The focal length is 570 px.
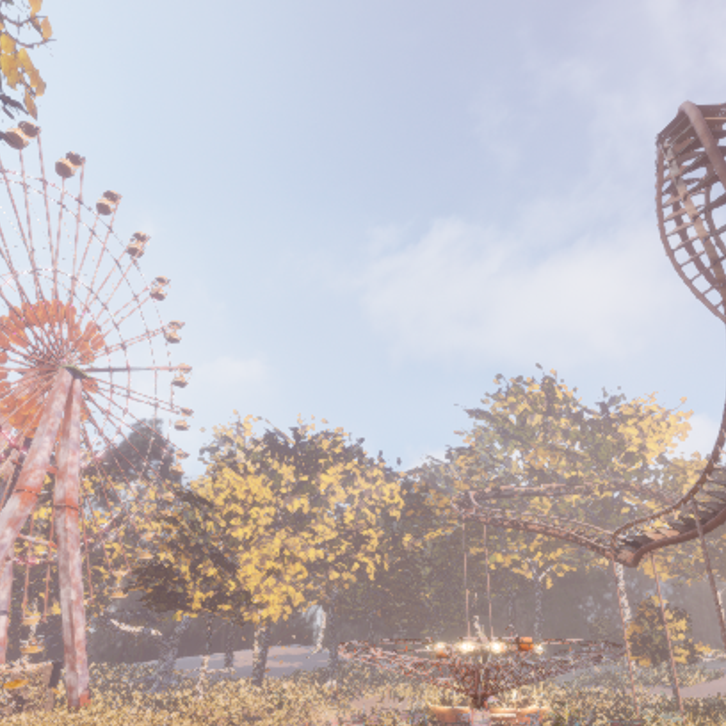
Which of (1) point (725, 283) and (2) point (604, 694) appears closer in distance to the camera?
(1) point (725, 283)

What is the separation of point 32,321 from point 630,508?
211ft

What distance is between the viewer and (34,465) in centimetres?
4470

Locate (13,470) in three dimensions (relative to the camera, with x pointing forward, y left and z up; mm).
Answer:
(47753, 28545, -9051)

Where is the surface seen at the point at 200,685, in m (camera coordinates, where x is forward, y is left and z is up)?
(44.65, 12.90, -25.96)

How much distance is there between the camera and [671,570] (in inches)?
2551

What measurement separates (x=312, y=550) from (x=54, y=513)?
1053 inches

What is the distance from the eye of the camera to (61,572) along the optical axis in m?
46.0

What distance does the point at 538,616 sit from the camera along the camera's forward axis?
75.0 m

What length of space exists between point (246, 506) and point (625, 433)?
4759cm

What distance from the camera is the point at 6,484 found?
4902 centimetres

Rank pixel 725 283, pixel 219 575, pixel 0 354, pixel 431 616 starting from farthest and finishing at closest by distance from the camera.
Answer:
pixel 431 616 → pixel 0 354 → pixel 219 575 → pixel 725 283

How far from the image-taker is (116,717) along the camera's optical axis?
1598 inches

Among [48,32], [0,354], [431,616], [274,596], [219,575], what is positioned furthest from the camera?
[431,616]

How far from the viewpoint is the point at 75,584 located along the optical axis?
45.8 meters

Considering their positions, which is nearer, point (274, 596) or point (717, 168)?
point (717, 168)

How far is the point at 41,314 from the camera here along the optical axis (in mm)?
52950

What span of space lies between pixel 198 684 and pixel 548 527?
30426mm

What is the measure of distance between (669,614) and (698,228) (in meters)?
36.6

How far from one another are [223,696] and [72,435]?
97.6ft

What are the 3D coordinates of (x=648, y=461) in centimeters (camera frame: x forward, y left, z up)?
(7264, -3784, -1324)

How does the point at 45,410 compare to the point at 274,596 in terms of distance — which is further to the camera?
the point at 45,410

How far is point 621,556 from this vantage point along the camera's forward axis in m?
29.8
